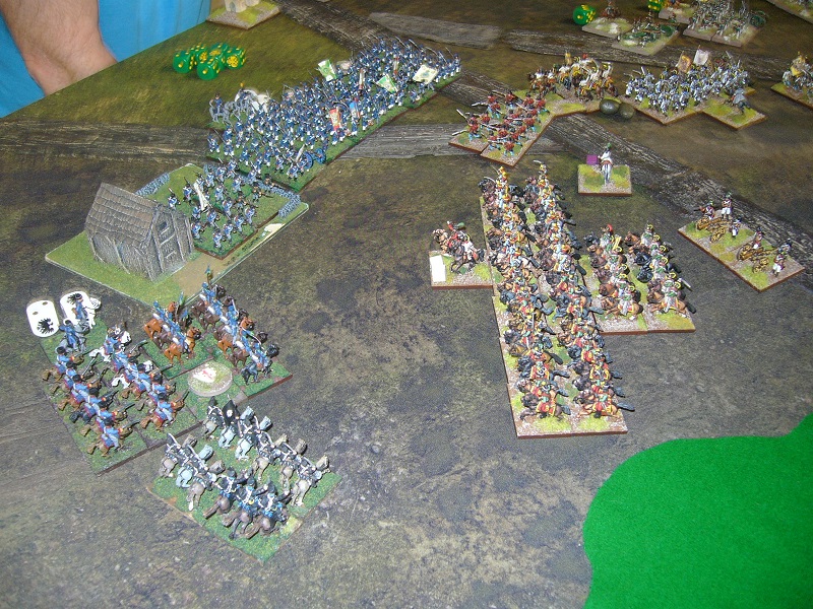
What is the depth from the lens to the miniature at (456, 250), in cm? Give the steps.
Edges: (460, 222), (460, 288)
Real size across the view ≈ 4.4 cm
Size in pixels = 288 − 222 = 66 px
Focal length ≈ 820 px
Distance from the camera = focal length × real size ÷ size in pixels = 820 × 4.4 ÷ 66 = 54.7 cm
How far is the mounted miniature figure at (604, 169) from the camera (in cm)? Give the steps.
Edges: (577, 171), (630, 172)
Real size across the view ≈ 4.1 cm
Size in pixels = √((630 − 577)² + (172 − 171)²) = 53 px
Distance from the camera = focal length × real size ÷ size in pixels = 820 × 4.1 ÷ 53 = 63.4 cm
